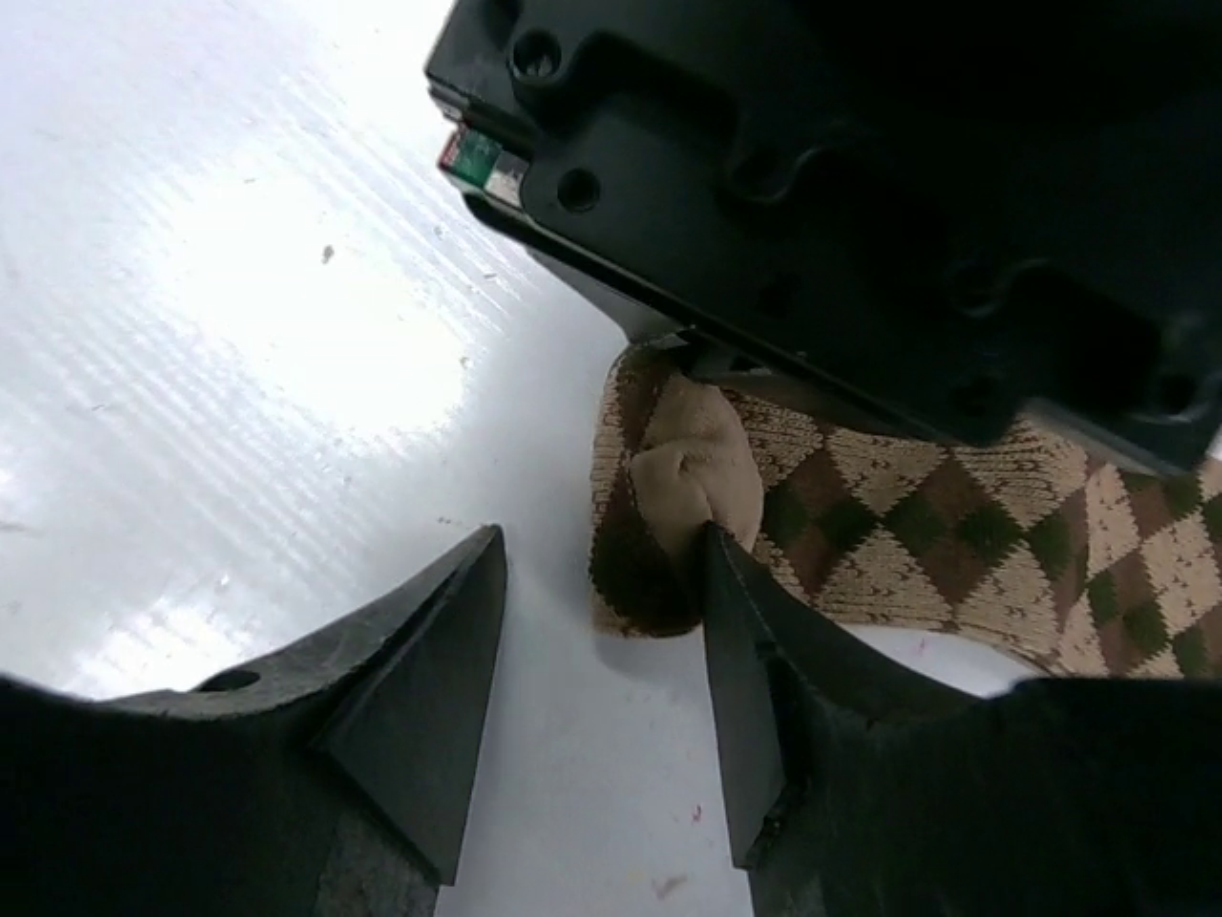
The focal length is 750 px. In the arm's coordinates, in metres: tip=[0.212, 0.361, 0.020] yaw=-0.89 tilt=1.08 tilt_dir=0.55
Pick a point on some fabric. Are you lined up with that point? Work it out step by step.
Fabric: at (1024, 545)
Going straight down, the gripper lands at: (599, 547)
Offset right in the image: about 0.093 m
Offset up in the image: about 0.001 m
Image right, in the arm's axes = (cos(yaw), sin(yaw)) = (cos(-0.89), sin(-0.89)) = (0.629, -0.777)
Image up, in the arm's axes = (-sin(yaw), cos(yaw)) = (0.777, 0.629)
Move = offset right * image right + offset up * image up = 0.093 * (0.629, -0.777) + 0.001 * (0.777, 0.629) = (0.059, -0.072) m
Target = tip + move = (0.212, 0.361) + (0.059, -0.072) = (0.271, 0.289) m
Distance to move = sqrt(0.059^2 + (-0.072)^2) = 0.093 m
Lined up (within 0.02 m)? 0.093 >= 0.02, so no
